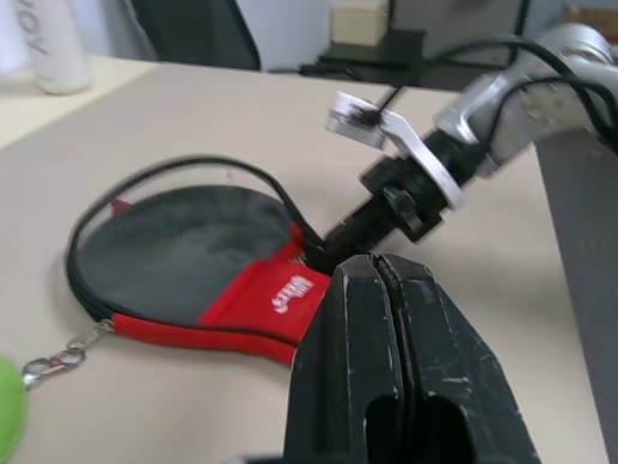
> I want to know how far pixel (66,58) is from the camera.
69.5 centimeters
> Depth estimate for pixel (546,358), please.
29.7 centimeters
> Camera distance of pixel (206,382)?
28.7 centimeters
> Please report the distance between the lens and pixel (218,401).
27.7 centimeters
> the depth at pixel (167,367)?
29.6 centimeters
